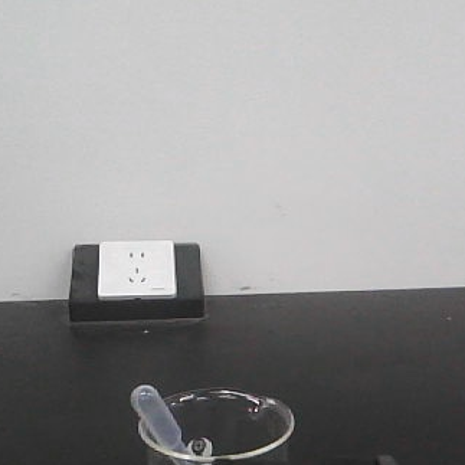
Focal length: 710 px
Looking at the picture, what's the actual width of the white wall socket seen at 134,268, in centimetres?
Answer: about 9 centimetres
